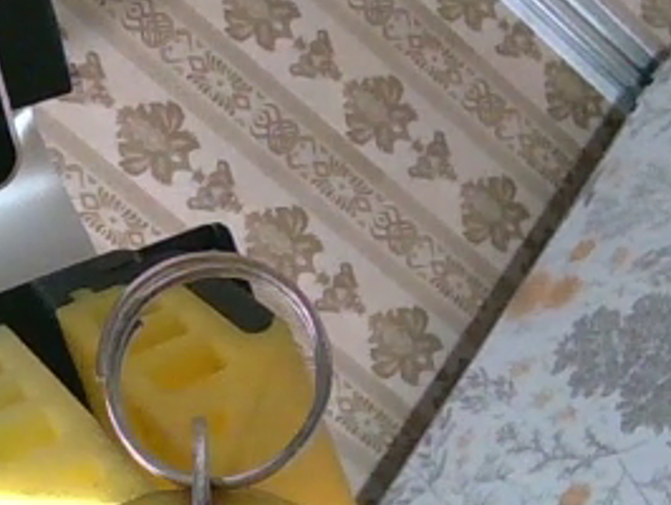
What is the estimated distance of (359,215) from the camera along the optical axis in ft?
2.768

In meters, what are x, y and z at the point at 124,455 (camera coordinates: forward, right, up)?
(0.116, -0.025, -0.024)

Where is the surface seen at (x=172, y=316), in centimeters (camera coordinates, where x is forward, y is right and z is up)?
(14.8, -2.5, -1.0)

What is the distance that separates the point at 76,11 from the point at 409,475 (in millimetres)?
435

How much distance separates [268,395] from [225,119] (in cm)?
68.6

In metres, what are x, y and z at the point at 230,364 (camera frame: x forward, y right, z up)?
(0.135, -0.014, -0.015)

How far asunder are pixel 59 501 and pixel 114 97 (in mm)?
681

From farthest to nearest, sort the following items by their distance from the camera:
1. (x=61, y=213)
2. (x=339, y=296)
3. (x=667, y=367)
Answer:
(x=339, y=296)
(x=667, y=367)
(x=61, y=213)

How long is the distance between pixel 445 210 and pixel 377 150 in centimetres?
8.2

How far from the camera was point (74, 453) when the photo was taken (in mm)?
118

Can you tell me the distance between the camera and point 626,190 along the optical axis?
0.780 metres

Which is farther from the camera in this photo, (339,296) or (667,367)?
(339,296)

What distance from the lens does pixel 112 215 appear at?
76.2 cm

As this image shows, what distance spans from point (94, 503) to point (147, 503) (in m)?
0.027

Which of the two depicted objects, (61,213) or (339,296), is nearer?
(61,213)

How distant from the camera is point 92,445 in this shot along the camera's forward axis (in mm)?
119

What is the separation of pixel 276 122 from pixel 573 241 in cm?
25.0

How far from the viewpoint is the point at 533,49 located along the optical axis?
908 millimetres

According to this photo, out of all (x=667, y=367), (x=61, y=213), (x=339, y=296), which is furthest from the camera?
(x=339, y=296)

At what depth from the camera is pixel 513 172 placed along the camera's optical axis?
35.48 inches

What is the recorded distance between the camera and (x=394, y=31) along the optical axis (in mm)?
854

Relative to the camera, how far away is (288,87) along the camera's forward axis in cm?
81.7

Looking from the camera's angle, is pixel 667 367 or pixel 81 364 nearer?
pixel 81 364
